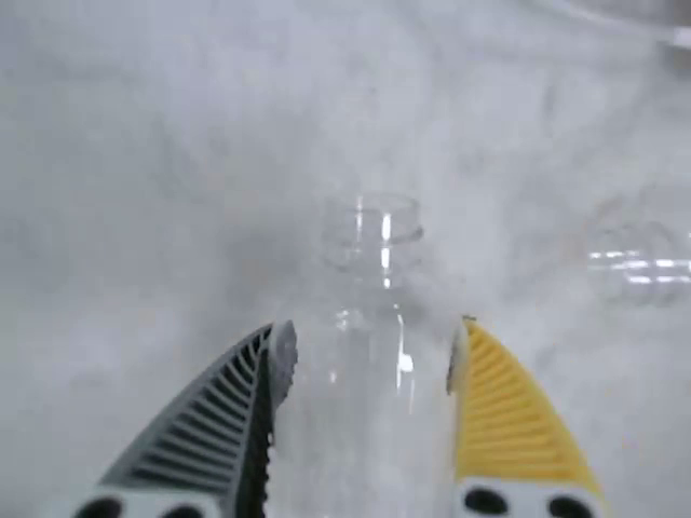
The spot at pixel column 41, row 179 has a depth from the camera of 0.132 m.
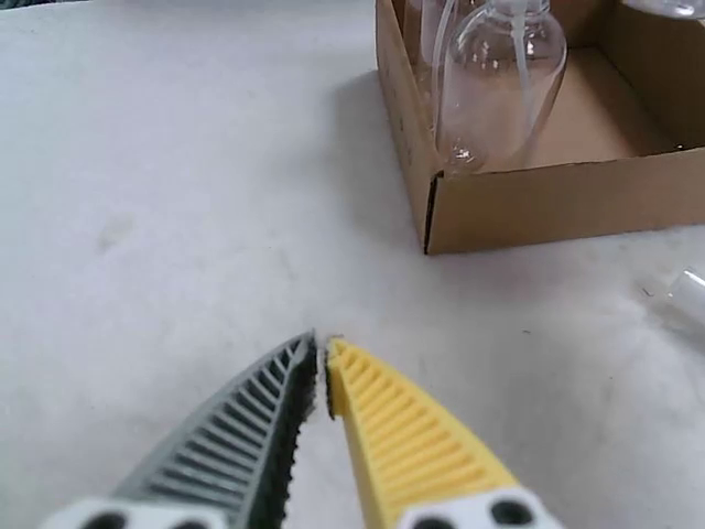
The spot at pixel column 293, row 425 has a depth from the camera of 0.106 m.
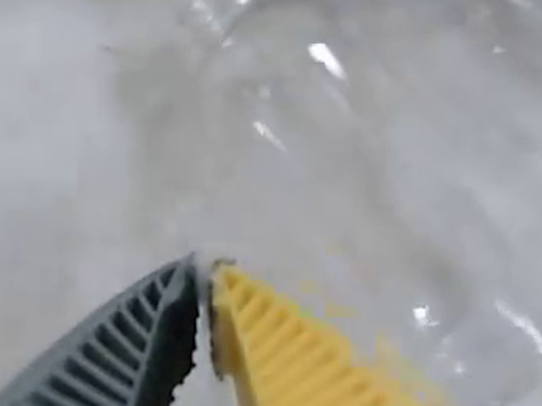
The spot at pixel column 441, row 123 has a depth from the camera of 0.195 m.
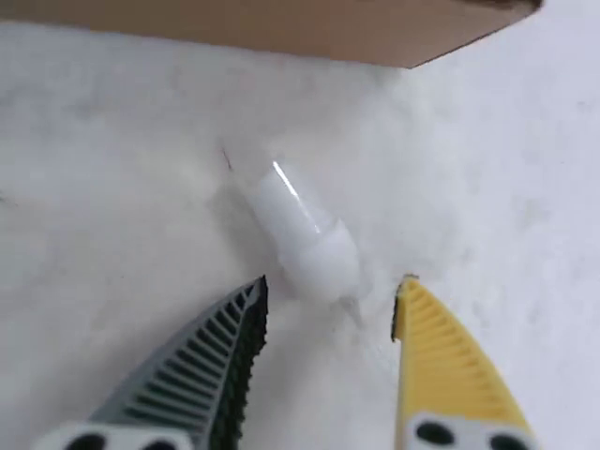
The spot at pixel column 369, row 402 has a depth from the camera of 0.156 m.
